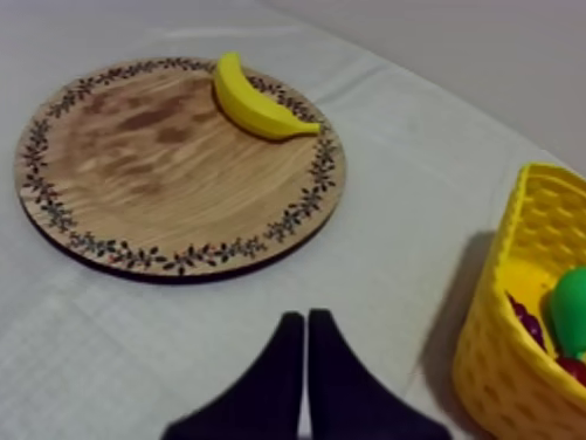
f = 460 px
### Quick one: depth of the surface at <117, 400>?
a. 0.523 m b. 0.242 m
b.

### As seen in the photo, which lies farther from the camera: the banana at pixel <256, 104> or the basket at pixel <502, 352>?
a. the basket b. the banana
b.

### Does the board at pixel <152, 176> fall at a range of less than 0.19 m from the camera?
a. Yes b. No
b.

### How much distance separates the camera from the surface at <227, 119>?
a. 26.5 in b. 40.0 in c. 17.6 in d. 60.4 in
c.

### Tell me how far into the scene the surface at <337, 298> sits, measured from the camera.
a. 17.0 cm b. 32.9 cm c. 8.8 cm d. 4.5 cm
b.

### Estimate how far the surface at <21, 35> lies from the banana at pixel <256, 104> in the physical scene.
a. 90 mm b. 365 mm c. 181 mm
b.

